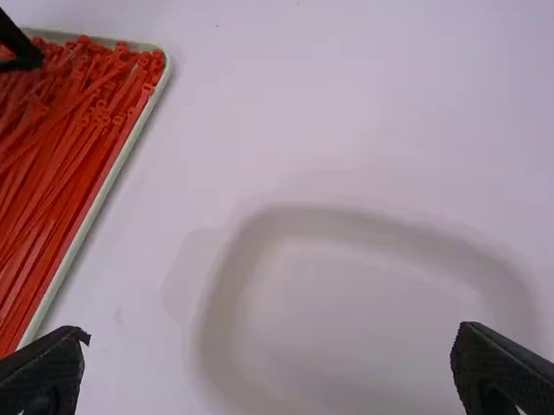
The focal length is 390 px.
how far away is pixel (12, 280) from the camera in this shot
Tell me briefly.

Approximately 28.6 centimeters.

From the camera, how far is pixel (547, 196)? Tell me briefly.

Somewhere near 27.0 centimeters.

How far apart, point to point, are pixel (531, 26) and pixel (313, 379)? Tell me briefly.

Best guess: 34.2 centimeters.

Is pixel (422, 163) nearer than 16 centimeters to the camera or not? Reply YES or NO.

NO

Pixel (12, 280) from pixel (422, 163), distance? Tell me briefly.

Just about 32.3 centimeters.

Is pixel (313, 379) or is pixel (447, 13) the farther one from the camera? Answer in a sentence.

That would be pixel (447, 13).

